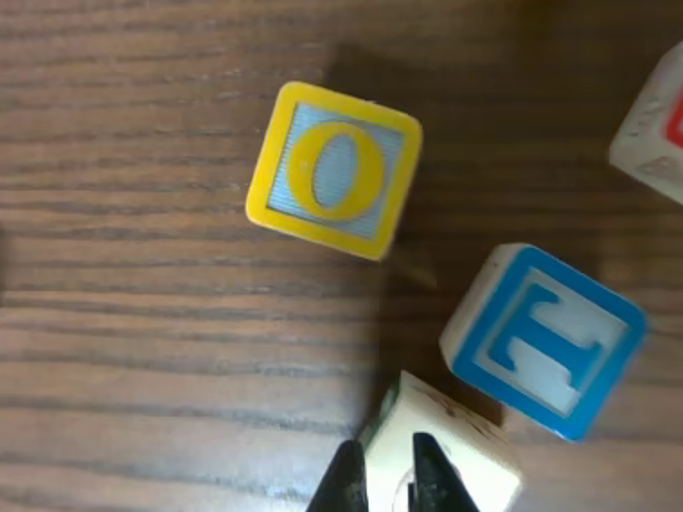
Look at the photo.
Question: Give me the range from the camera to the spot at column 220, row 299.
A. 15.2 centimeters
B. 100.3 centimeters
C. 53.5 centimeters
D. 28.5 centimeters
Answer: A

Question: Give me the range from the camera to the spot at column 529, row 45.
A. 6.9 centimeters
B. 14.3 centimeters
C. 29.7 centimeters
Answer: B

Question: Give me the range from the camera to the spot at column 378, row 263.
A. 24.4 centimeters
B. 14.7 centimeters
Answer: B

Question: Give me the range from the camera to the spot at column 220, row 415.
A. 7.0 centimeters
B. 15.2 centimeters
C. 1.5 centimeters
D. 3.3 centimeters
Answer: B

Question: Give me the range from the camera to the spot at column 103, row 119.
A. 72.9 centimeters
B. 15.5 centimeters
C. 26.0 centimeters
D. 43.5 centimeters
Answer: B

